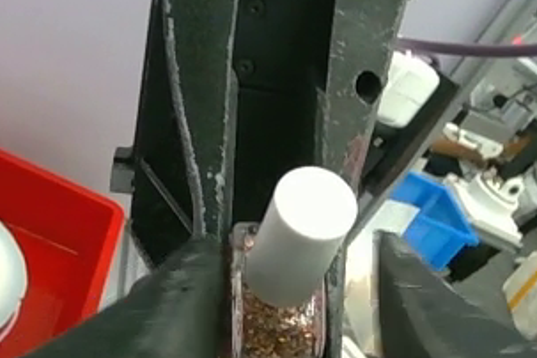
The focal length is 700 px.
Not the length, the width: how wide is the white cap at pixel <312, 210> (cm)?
1.5 centimeters
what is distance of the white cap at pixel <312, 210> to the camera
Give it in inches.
5.0 inches
